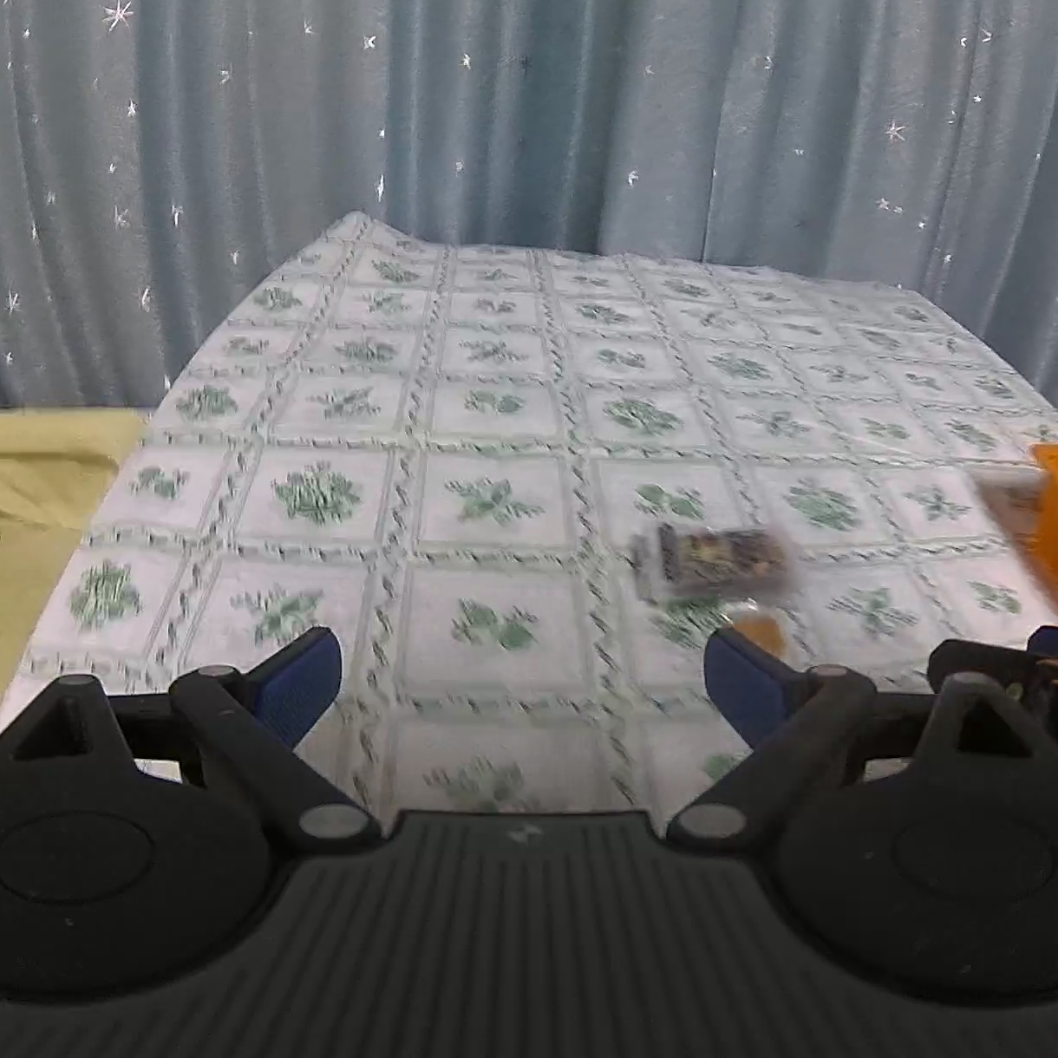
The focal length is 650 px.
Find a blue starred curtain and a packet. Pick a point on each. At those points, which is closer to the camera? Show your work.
Blue starred curtain: at (541, 87), depth: about 66.9 cm
Packet: at (719, 559), depth: about 30.8 cm
Comparison: 30.8 < 66.9
Closer: packet
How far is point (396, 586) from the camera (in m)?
0.308
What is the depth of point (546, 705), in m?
0.261
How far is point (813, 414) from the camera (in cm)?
45.9
